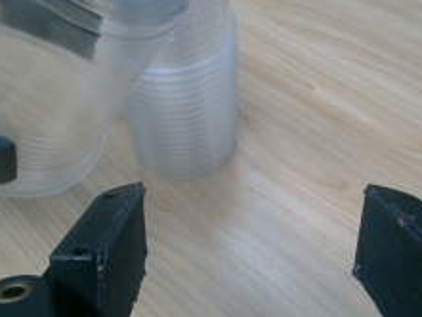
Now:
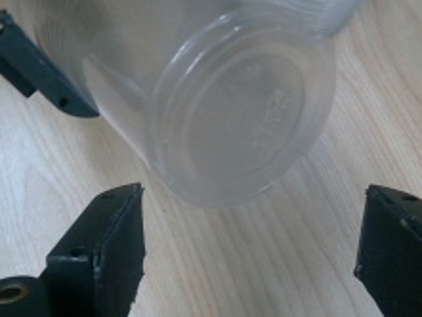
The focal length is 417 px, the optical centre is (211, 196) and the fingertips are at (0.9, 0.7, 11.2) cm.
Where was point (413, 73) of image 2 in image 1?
[306, 164]
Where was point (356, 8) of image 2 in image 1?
[237, 137]
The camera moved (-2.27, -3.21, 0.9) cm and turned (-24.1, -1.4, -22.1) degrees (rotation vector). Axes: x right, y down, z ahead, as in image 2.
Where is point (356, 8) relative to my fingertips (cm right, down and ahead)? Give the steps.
Same point in image 1: (237, 137)
Lens distortion: small
Corrected for the turn = (237, 137) rotated by (24.1, 1.4, 22.1) degrees = (313, -41)
Parallax in y = -41 - 8 = -49 px
Pixels from centre = -41 - 196 = -237 px
Depth = (focal length · move down - pixels from centre · move ahead) / parallax = (417 · (-3.21) - (-237) · 0.9) / (-49) = (-1338.57 - (-213.3)) / (-49) = -1125.27 / (-49) = 23.0 cm
Right of the camera = (x - centre x) · depth / focal length = (356 - 211) · 23.0 / 417 = 8.0 cm
Down from the camera = (y - centre y) · depth / focal length = (8 - 196) · 23.0 / 417 = -10.4 cm
Offset = (right, down, depth) - fingertips = (8.0, -10.4, 23.0) - (0.9, 0.7, 11.2) = (7.1, -11.1, 11.8) cm
Between the fingers? no
